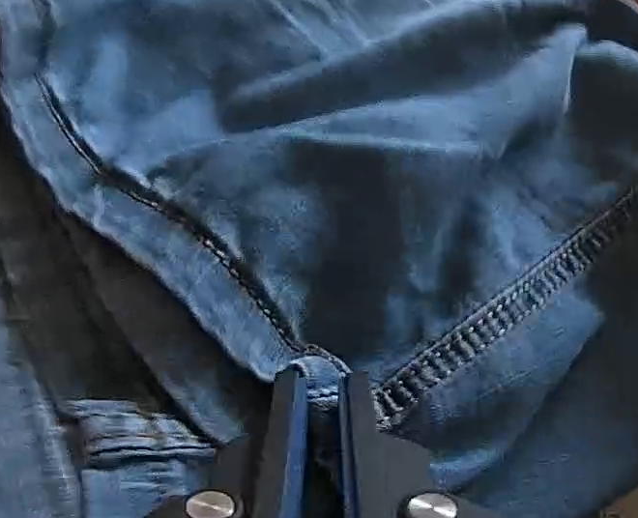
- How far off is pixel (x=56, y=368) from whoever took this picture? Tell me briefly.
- The distance from the camera to pixel (x=56, y=368) is 0.132 m.
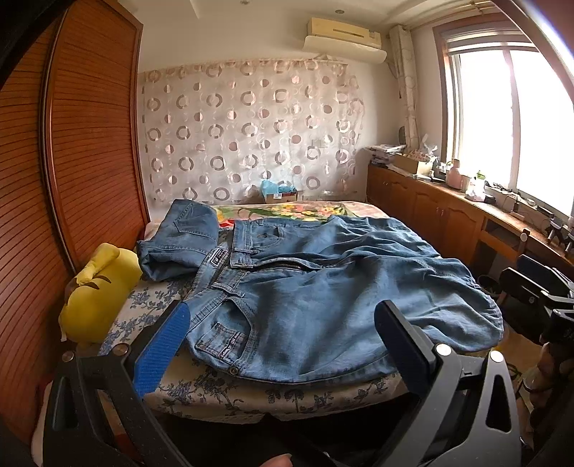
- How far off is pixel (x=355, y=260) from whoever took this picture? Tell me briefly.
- The distance from the camera to pixel (x=355, y=260) is 0.390 m.
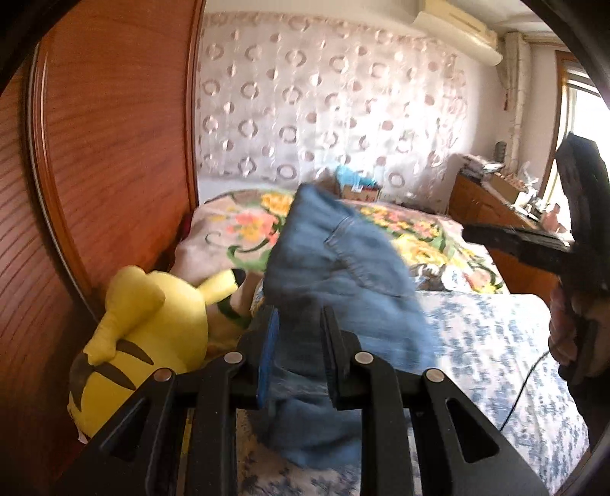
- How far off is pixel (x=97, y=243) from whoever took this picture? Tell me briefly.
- The distance from the camera to pixel (x=97, y=243) is 0.388 m.
